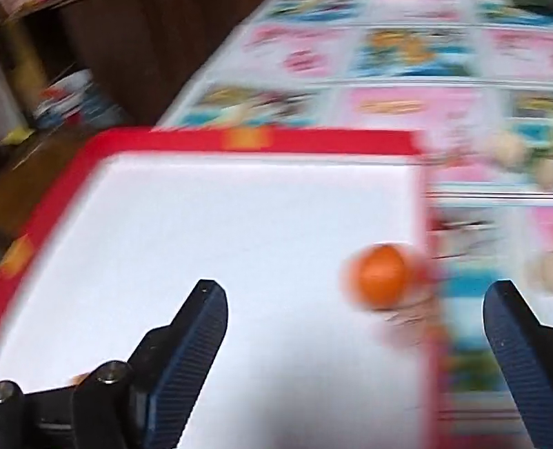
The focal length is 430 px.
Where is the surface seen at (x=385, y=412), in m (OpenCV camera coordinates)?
(0.045, 0.087, 0.176)

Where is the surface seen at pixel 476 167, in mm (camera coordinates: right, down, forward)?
(140, -39, 274)

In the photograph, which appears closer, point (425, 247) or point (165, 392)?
point (165, 392)

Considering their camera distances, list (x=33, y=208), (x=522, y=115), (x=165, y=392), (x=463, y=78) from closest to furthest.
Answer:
(x=165, y=392) → (x=522, y=115) → (x=463, y=78) → (x=33, y=208)

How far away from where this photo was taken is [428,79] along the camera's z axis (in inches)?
14.25

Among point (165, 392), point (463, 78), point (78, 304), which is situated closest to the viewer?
point (165, 392)

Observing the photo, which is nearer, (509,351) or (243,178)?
(509,351)

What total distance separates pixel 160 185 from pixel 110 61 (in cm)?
146.5

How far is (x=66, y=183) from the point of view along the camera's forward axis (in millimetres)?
298

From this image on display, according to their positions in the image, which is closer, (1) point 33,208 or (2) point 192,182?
(2) point 192,182

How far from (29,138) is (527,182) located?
1238 millimetres

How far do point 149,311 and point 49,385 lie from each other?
7.8cm

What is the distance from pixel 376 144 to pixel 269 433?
0.198m

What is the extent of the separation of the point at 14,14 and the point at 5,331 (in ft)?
6.177

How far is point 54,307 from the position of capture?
0.804 feet

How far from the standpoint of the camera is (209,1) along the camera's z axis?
4.539 feet

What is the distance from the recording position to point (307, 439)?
174mm

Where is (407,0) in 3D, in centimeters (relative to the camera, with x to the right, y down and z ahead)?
(17.4, -31.0, 51.0)

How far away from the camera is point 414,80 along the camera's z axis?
367mm

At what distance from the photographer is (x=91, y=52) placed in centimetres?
150.8

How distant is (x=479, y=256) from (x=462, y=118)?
0.466 feet

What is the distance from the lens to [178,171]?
12.64 inches

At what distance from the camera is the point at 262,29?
1.644 feet
